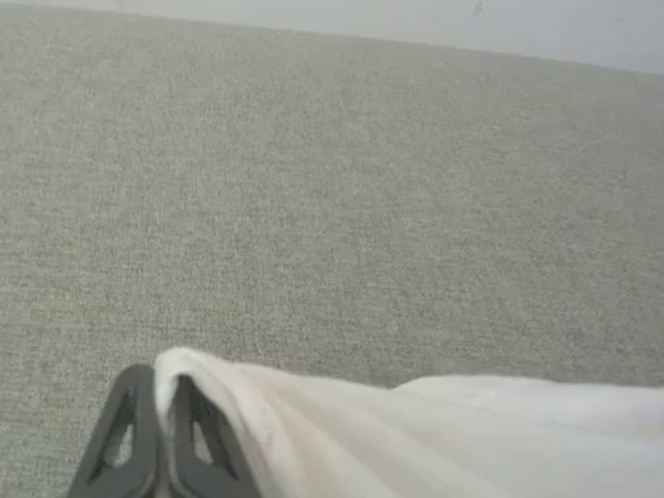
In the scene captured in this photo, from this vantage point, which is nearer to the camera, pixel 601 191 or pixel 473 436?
pixel 473 436

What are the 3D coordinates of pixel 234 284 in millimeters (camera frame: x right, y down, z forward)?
(-28, 10, 183)

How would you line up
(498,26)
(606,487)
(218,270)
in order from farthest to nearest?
(498,26) > (218,270) > (606,487)

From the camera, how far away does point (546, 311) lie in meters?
0.203

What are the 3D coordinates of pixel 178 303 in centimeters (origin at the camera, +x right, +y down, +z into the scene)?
(-4.2, 1.5, 17.2)

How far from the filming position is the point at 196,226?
0.654 ft

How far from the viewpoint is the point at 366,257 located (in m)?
0.206

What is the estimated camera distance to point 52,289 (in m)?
0.164

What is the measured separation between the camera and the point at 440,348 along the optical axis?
0.600 ft

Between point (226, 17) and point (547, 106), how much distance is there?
0.255 meters

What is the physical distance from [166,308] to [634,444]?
117mm

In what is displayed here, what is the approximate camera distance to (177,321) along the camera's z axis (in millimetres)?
168

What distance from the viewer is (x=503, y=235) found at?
0.750 ft

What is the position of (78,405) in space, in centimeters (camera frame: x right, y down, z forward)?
(-6.0, 3.7, 14.1)

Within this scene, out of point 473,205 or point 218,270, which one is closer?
point 218,270

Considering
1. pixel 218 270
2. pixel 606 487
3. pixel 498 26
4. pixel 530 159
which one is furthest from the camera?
pixel 498 26

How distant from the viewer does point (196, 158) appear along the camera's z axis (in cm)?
23.0

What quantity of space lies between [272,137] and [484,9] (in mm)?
311

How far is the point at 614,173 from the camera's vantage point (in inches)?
10.66

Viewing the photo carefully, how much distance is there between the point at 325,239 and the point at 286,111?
8.6 centimetres

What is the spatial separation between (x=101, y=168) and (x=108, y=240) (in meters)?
0.039

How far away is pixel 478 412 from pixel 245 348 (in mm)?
58
